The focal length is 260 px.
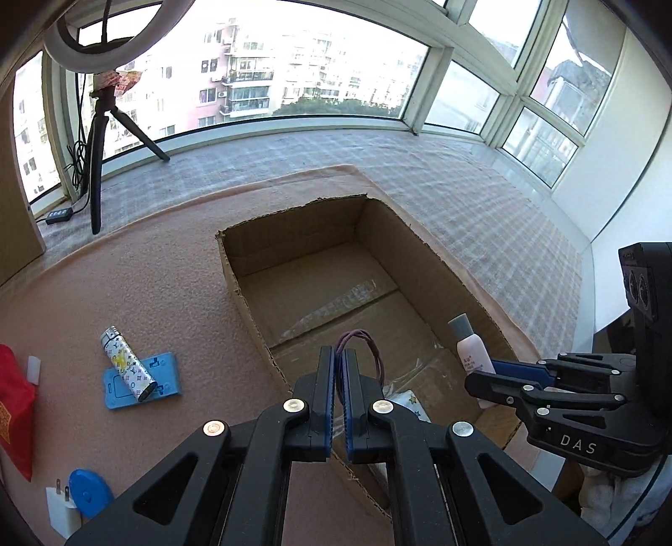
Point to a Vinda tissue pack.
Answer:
[410,401]

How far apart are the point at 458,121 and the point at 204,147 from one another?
1.010m

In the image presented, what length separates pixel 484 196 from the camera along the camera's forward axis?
541mm

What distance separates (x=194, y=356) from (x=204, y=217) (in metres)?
0.177

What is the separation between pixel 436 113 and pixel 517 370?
37.99 inches

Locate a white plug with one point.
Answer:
[61,515]

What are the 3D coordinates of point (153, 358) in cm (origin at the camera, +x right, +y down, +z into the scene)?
(-15.4, 6.0, 16.9)

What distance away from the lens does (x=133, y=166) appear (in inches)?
12.44

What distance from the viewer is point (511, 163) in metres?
1.016

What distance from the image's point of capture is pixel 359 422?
72 millimetres

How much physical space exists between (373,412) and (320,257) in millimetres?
216

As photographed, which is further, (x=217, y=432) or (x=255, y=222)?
(x=255, y=222)

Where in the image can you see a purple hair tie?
[373, 347]

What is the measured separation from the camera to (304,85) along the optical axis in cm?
44.6

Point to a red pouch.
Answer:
[15, 403]

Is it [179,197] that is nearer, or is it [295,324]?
[295,324]

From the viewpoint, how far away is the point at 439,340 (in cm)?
24.9

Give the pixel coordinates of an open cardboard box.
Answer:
[235,269]

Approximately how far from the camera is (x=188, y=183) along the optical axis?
32.1cm

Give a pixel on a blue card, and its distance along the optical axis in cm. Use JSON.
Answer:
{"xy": [164, 378], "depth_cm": 16.3}

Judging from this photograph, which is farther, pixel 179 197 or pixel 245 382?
pixel 179 197

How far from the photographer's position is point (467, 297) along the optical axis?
0.707ft

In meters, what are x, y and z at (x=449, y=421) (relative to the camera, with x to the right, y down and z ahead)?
(0.102, 0.123, 0.196)
